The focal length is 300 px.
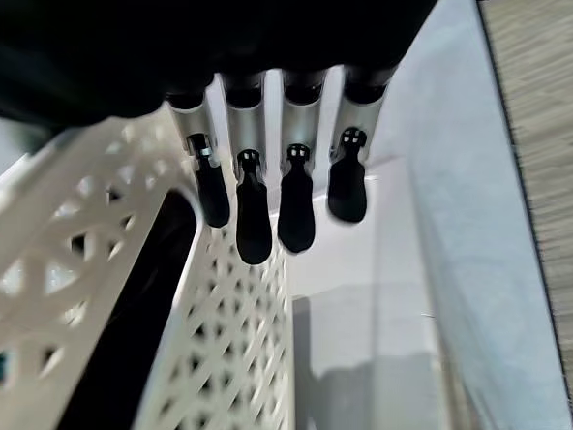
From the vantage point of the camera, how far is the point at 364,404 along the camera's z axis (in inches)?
7.91

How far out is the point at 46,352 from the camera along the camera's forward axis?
0.244ft

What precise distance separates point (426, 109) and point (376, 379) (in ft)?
1.131

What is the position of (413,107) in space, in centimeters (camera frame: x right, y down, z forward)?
(16.6, -14.0, 42.0)

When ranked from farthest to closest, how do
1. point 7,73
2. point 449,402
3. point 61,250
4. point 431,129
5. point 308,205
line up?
point 431,129, point 449,402, point 308,205, point 61,250, point 7,73

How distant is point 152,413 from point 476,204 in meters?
0.473

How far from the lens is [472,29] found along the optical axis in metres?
0.370

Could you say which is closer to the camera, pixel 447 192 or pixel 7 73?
pixel 7 73

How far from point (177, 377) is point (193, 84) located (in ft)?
0.354

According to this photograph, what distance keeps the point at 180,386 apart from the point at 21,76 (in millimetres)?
115

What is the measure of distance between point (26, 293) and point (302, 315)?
0.792 feet

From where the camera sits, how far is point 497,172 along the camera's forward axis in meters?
0.424

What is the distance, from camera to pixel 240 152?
0.117m

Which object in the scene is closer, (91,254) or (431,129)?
(91,254)

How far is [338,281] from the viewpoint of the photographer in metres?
0.295

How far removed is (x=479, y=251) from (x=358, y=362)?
1.111 feet

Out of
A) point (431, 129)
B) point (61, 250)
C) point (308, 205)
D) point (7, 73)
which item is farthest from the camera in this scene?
point (431, 129)

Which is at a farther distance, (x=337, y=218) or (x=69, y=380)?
(x=337, y=218)

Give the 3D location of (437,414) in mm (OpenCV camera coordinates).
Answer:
(86, 114, 175)

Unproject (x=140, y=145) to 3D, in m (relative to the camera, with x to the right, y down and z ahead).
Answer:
(-0.058, -0.028, 0.120)

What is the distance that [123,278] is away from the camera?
0.097m

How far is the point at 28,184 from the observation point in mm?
78

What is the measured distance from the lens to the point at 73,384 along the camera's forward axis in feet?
0.254
